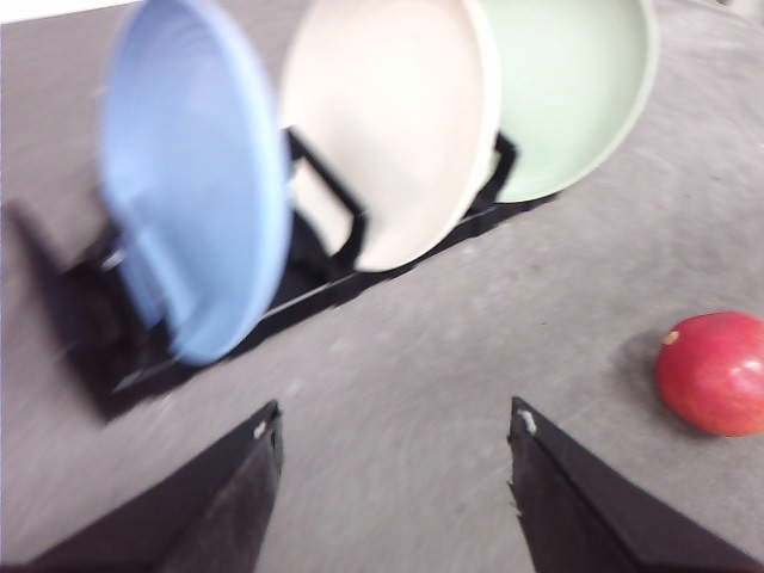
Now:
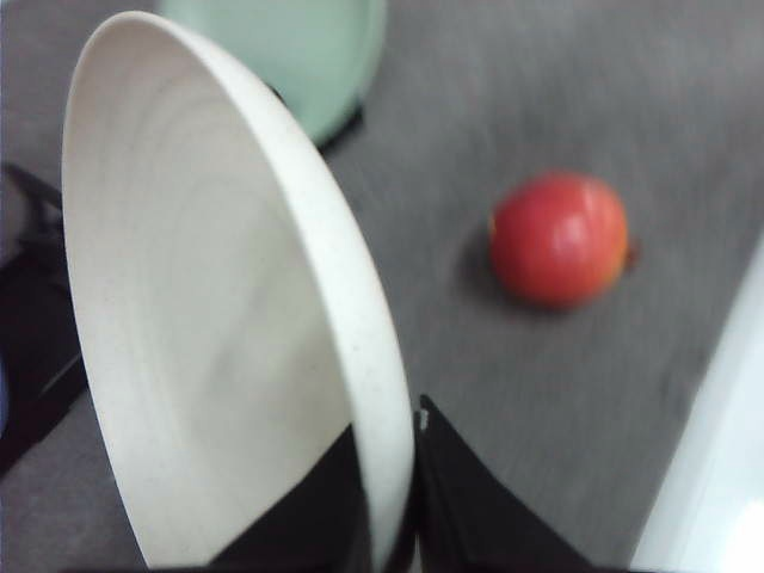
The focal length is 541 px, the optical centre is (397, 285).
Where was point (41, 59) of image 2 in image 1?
hidden
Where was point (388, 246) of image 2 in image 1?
[557, 316]
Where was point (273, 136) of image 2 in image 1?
moved
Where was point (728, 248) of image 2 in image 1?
out of view
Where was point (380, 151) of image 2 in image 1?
[568, 229]
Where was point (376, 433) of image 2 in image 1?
moved
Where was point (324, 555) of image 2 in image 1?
on the gripper
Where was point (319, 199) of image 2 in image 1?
moved
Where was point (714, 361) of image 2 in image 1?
out of view
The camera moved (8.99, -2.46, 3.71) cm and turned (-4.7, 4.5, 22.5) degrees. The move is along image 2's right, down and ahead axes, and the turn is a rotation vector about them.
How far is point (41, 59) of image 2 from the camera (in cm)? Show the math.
Same point in image 1: hidden, so can't triangulate
Depth: about 53.4 cm
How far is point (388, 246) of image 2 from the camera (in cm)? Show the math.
Same point in image 1: (557, 316)
Lens distortion: small
With the camera's turn undone = (557, 316) rotated by (4.7, -4.5, -22.5) degrees = (504, 218)
Disparity in x = 504 - 388 = 116 px
Pixels from centre = 504 - 397 = 107 px
Depth = (focal length * move right - pixels from centre * move ahead) / disparity = (541 * 8.99 - 107 * 3.71) / 116 = (4863.59 - 396.97) / 116 = 4466.62 / 116 = 38.5 cm
